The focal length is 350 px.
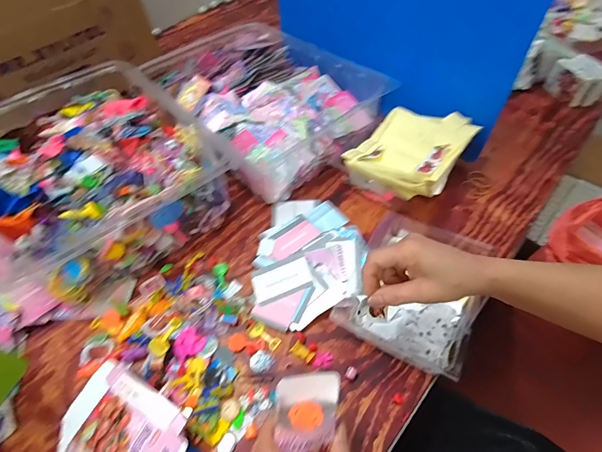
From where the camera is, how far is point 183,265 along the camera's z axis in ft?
1.89

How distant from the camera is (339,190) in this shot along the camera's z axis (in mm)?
661

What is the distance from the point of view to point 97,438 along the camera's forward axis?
14.97 inches

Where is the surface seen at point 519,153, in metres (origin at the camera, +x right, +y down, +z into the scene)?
(0.432, -0.143, 0.691)

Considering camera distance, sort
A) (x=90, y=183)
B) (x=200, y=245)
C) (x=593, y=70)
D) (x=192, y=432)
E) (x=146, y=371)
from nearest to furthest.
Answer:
1. (x=192, y=432)
2. (x=146, y=371)
3. (x=90, y=183)
4. (x=200, y=245)
5. (x=593, y=70)

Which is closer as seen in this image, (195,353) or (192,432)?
(192,432)

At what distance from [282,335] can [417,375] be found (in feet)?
0.61

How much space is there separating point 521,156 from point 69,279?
2.667 ft

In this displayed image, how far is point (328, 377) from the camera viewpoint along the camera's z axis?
358 millimetres

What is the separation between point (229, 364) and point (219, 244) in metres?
0.20

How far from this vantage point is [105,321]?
52.6 cm

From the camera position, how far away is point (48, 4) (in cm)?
72.3

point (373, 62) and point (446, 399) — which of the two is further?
point (373, 62)

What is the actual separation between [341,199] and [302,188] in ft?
0.27

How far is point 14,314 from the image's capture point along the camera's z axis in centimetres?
50.7

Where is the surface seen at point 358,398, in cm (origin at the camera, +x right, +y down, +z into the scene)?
(7.3, 21.8, 44.3)

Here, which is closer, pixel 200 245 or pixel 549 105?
pixel 200 245

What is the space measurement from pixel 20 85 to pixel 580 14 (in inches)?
59.18

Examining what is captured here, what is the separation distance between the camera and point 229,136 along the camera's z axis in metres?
0.65

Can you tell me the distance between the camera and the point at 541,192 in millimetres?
626

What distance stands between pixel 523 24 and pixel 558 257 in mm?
370

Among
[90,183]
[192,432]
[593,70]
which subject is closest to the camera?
[192,432]

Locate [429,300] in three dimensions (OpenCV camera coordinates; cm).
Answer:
(13.0, 7.5, 35.5)
